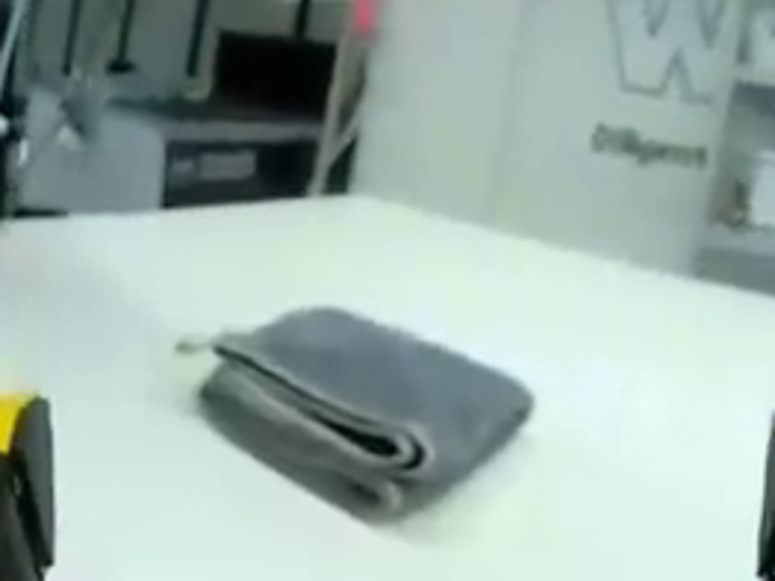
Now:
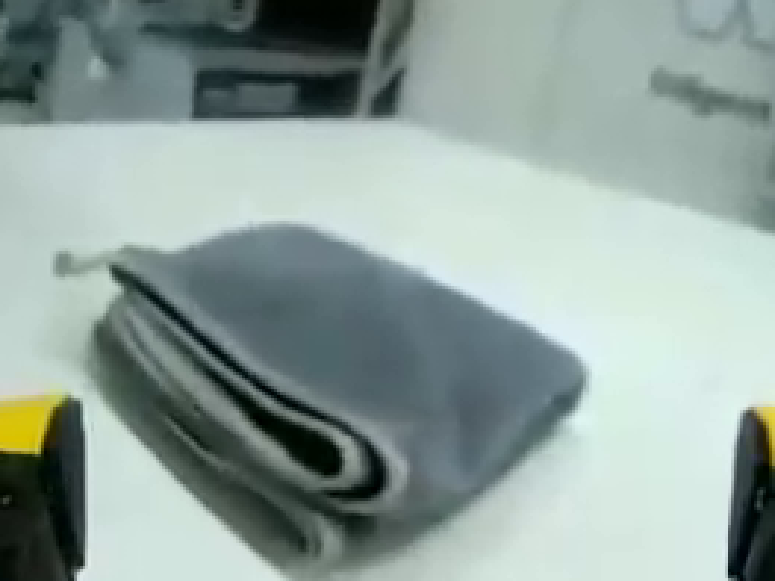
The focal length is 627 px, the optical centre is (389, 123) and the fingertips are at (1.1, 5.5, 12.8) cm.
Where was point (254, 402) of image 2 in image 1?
[335, 421]
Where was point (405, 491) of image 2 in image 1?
[434, 463]
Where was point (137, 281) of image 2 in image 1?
[235, 354]
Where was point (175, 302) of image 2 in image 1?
[266, 365]
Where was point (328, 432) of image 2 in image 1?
[387, 434]
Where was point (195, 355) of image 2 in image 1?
[289, 397]
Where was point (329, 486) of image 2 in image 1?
[392, 462]
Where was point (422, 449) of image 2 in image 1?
[440, 440]
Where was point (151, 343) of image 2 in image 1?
[257, 393]
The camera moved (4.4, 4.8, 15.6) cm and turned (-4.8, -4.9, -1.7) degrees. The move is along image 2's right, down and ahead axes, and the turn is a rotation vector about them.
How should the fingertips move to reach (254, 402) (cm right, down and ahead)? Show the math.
In image 1: (335, 421)
Lens distortion: noticeable, but triangulation still works here
With the camera's turn undone = (335, 421) rotated by (4.8, 4.9, 1.7) degrees = (382, 357)
Parallax in x = 382 − 254 = 128 px
Pixels from centre = 382 − 389 = -7 px
Depth = (focal length × move right − pixels from centre × move ahead) / parallax = (627 × 4.4 − (-7) × 15.6) / 128 = (2758.8 − (-109.2)) / 128 = 2868 / 128 = 22.4 cm
Right of the camera ≈ -5.3 cm
Down from the camera ≈ 10.9 cm
From the fingertips = (right, down, depth) − fingertips = (-5.3, 10.9, 22.4) − (1.1, 5.5, 12.8) = (-6.4, 5.4, 9.6) cm
Is that point where the fingertips would close? no
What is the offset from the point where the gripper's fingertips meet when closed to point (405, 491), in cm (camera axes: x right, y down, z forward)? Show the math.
In image 1: (434, 463)
Lens distortion: too large to triangulate
Depth by eye ≈ 18.2 cm
Right of the camera ≈ 0.5 cm
Down from the camera ≈ 12.2 cm
From the fingertips = (right, down, depth) − fingertips = (0.5, 12.2, 18.2) − (1.1, 5.5, 12.8) = (-0.6, 6.7, 5.4) cm
Is that point where the fingertips would close? no
